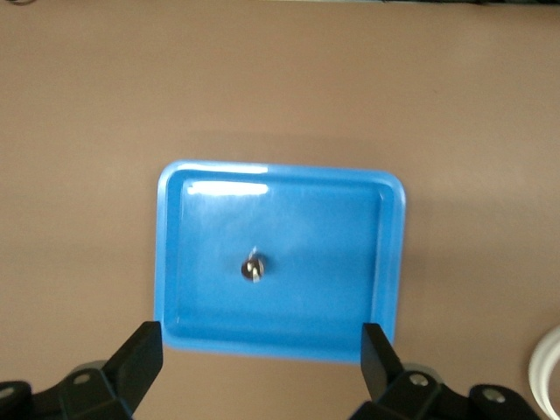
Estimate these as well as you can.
### how should the end effector move to reach the tray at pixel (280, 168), relative to itself
Answer in a sentence.
The arm brings its fingertips to the tray by translating the gripper 0.7 centimeters right, 9.7 centimeters up and 29.4 centimeters forward.

